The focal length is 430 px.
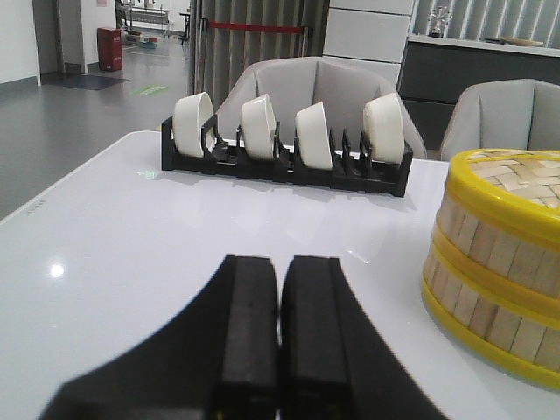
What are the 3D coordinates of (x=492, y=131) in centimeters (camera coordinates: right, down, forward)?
(52.4, -14.6, 107.1)

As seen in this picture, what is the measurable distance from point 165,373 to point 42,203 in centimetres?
57.7

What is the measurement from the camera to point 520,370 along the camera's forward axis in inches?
14.04

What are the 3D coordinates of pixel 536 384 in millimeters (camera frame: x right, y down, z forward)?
(209, 159, 352)

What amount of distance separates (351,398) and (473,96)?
1.150 m

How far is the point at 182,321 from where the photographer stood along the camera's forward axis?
8.3 cm

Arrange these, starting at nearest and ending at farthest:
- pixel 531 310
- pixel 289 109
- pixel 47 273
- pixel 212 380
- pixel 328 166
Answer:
pixel 212 380, pixel 531 310, pixel 47 273, pixel 328 166, pixel 289 109

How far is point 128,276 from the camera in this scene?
1.433 ft

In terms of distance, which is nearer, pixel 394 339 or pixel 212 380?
pixel 212 380

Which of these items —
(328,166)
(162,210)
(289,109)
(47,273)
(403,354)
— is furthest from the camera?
(289,109)

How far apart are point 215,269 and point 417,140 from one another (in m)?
0.671

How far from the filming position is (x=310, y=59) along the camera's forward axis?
3.536 ft

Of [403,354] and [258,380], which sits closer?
[258,380]

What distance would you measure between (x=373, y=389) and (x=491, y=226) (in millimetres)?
326

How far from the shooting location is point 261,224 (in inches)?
22.47

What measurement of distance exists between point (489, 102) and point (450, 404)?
92.6 cm

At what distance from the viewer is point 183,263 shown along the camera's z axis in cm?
46.7

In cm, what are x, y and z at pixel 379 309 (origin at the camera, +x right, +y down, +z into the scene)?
(9.8, 11.8, 42.6)

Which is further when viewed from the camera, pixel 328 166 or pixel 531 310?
pixel 328 166

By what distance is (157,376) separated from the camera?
0.067 meters

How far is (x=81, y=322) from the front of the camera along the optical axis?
36.9 cm

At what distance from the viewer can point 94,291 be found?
408mm

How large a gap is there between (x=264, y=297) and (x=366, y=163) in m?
0.665
